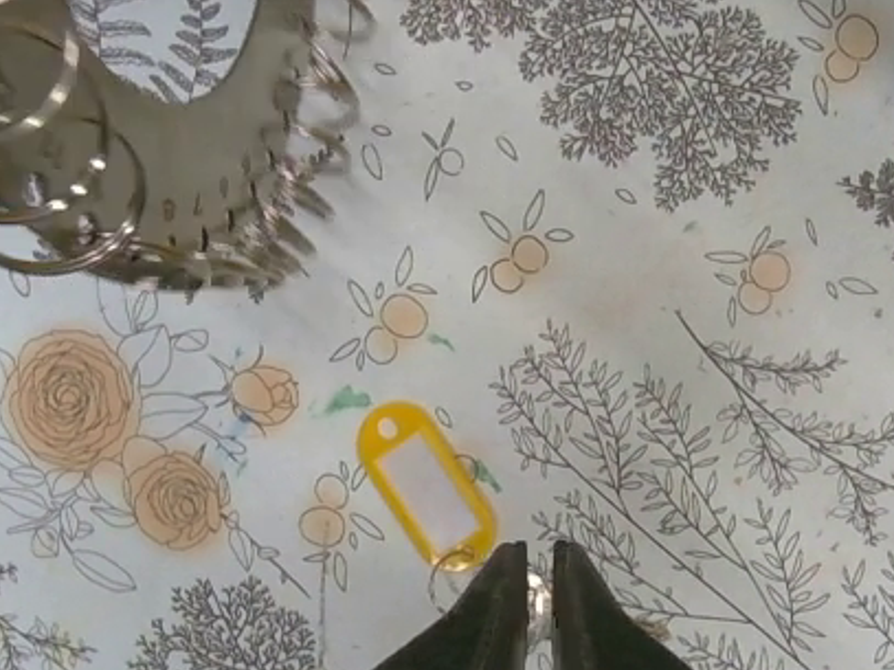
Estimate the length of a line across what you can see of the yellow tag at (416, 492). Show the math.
True size: about 2.2 cm
Edges: (392, 509), (460, 465)
Apparent size = sqrt((460 - 392)^2 + (509 - 465)^2) = 81 px
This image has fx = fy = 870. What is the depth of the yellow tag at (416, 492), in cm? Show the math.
Depth = focal length * true size / apparent size = 870 * 2.2 / 81 = 23.6 cm
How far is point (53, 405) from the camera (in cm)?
24.0
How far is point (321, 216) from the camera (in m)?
0.23
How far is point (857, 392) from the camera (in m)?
0.22
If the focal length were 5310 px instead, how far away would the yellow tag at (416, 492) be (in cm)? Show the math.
Depth = focal length * true size / apparent size = 5310 * 2.2 / 81 = 144.2 cm
